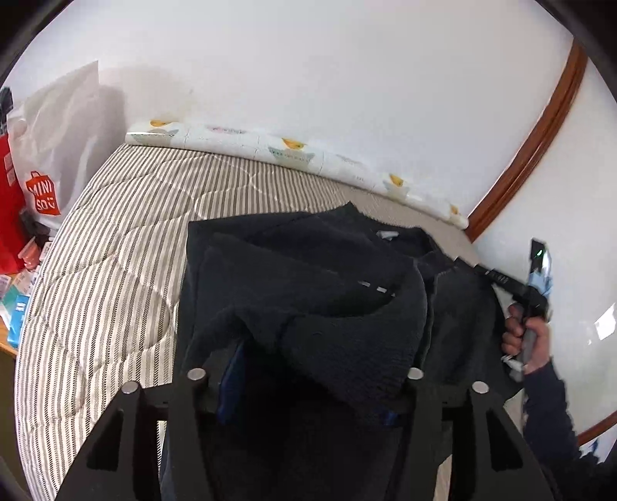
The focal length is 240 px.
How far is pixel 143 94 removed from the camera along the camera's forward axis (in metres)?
0.264

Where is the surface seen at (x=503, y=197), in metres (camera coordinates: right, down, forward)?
(0.658, -0.236, 0.561)

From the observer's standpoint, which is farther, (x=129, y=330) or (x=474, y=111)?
(x=474, y=111)

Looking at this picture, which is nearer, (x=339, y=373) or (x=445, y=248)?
(x=339, y=373)

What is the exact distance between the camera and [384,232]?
36.8cm

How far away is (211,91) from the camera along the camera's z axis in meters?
0.305

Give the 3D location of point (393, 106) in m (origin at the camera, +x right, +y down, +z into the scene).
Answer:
(0.178, -0.330, 0.379)

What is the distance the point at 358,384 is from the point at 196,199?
11.36 inches

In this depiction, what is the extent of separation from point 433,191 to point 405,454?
675 mm

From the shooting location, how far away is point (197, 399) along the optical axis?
65 millimetres

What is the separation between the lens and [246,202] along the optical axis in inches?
12.22

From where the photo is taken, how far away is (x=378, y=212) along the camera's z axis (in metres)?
0.436

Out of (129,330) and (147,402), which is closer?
(147,402)

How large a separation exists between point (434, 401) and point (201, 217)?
28.4 centimetres

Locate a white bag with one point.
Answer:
(54, 154)

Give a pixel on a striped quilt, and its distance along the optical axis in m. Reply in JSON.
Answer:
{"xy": [116, 247], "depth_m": 0.194}

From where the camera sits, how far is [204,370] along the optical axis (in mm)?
80

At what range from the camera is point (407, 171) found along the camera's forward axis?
511 millimetres

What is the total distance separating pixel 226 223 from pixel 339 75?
34.8cm
